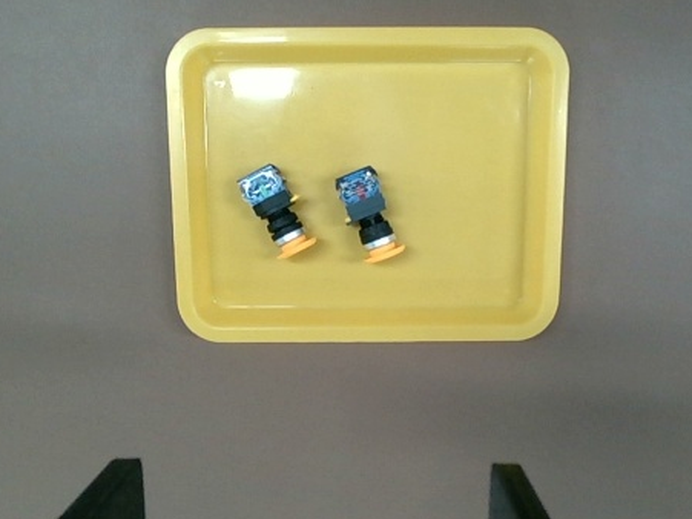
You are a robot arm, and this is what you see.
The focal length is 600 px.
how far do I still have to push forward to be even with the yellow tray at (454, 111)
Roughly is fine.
approximately 37cm
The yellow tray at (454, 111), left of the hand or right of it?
right
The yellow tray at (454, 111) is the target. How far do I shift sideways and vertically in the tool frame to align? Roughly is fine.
10cm to the right, 15cm up
